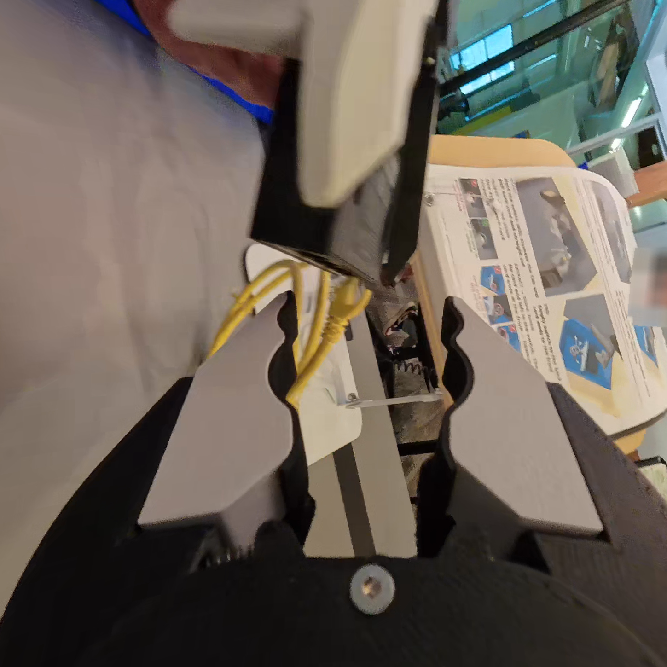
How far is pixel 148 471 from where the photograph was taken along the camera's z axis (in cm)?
7.3

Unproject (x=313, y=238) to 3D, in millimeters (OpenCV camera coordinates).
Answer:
(-4, -24, 96)

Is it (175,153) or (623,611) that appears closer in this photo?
(623,611)

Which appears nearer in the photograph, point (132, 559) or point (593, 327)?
point (132, 559)

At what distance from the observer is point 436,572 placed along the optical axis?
0.050 metres

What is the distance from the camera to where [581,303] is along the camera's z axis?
356mm

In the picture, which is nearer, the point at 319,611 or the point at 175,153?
the point at 319,611

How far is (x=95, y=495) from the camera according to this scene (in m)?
0.070

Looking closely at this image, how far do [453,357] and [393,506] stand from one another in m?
0.473

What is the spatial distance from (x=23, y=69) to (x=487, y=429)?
32.3 cm

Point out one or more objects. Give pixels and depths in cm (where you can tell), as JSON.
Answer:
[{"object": "cord", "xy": [334, 322]}, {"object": "held switch", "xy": [310, 236], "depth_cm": 9.6}]

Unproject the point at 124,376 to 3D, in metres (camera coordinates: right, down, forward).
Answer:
(-0.126, 0.027, 0.244)

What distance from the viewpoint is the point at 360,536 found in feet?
1.377

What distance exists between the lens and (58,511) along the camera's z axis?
0.199 metres

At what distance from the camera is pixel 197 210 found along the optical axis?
33.4cm

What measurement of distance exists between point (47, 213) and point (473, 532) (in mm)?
272

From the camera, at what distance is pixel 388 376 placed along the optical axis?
206.1cm

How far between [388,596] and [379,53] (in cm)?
8.9
